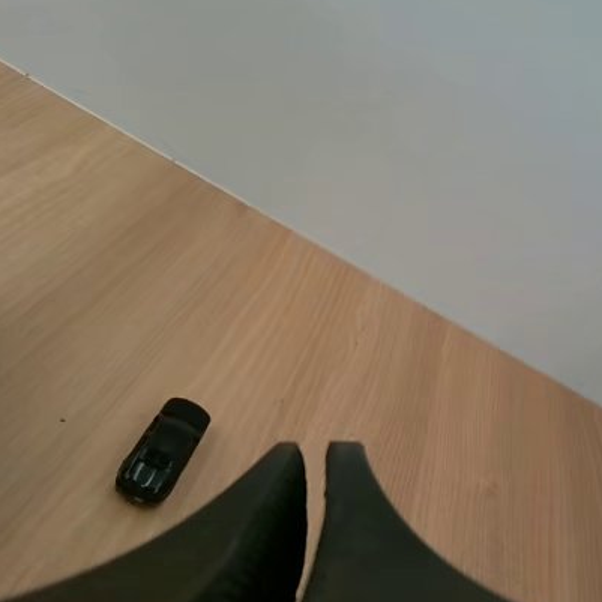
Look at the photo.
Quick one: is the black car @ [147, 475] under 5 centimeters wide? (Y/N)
Y
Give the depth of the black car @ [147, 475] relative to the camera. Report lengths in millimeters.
286 millimeters
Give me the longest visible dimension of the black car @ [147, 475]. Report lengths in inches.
2.5 inches
